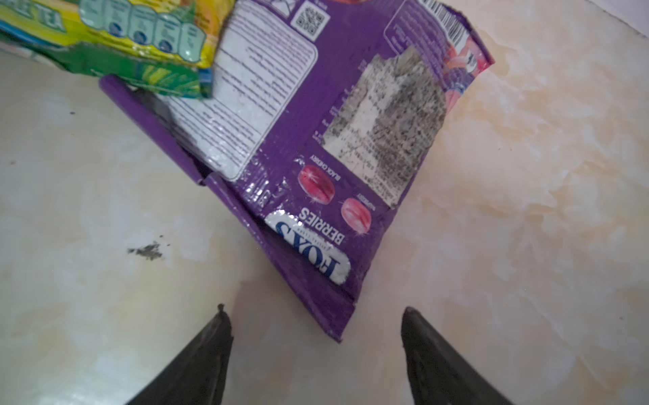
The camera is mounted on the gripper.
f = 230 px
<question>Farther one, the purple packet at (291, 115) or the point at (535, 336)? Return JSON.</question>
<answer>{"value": "point at (535, 336)"}</answer>
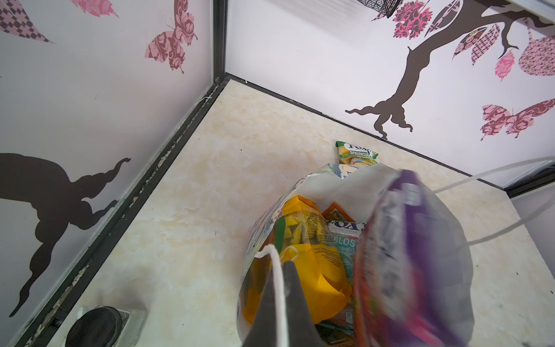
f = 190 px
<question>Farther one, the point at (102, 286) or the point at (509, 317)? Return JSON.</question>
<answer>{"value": "point at (509, 317)"}</answer>
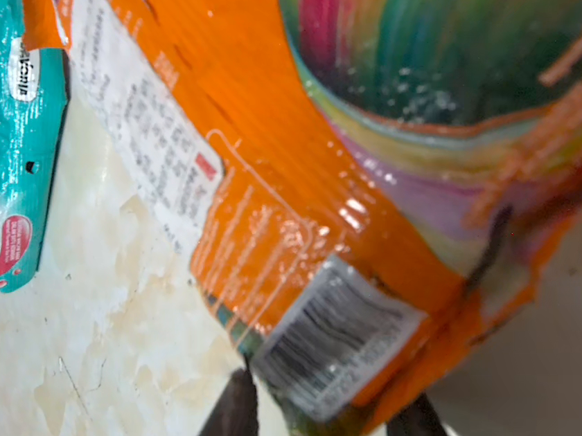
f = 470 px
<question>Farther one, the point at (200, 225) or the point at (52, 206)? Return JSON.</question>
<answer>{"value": "point at (52, 206)"}</answer>
